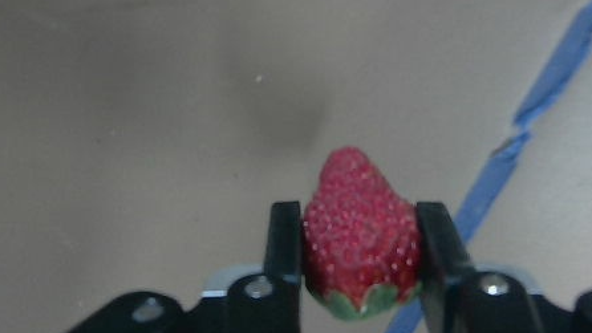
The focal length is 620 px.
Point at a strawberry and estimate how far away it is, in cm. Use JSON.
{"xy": [361, 232], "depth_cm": 13.9}
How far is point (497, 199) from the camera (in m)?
0.188
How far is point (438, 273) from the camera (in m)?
0.125
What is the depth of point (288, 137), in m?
0.166
